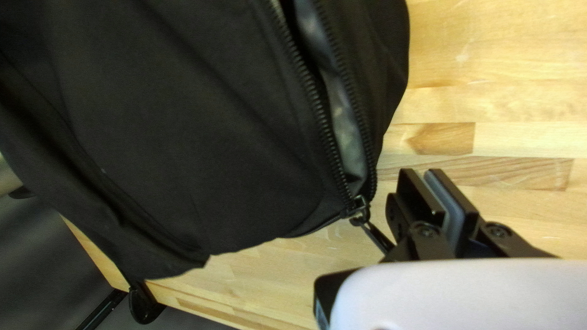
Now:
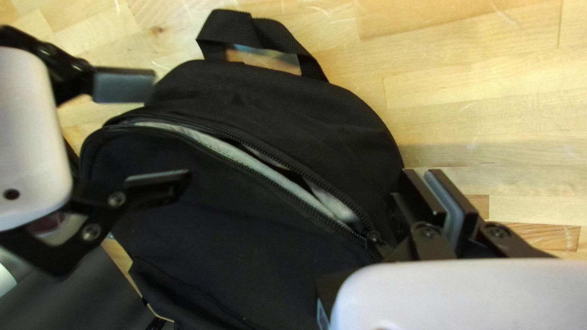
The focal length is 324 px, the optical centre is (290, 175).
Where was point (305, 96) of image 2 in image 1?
out of view
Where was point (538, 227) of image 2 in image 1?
[526, 162]
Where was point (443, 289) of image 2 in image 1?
on the gripper
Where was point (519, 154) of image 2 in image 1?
[515, 66]
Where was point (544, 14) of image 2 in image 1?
out of view
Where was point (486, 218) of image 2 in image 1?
[470, 152]
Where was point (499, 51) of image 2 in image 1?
out of view
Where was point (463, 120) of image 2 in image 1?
[455, 23]
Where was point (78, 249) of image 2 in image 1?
moved
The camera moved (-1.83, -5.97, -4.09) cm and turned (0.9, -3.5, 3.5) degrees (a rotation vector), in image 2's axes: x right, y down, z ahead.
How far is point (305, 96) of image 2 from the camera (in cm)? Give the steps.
In image 1: out of view, so can't triangulate
Depth by eye ≈ 24.6 cm
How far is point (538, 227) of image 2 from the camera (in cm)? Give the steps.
In image 1: (526, 162)
Lens distortion: small
Without the rotation = (526, 162) rotated by (-0.9, 3.5, -3.5) degrees = (556, 151)
Shift in y = 151 - 227 = -76 px
Pixels from centre = 151 - 175 = -24 px
Depth = (focal length · move down - pixels from centre · move ahead) / shift = (324 · (-5.97) - (-24) · (-4.09)) / (-76) = (-1934.28 - 98.16) / (-76) = -2032.44 / (-76) = 26.7 cm
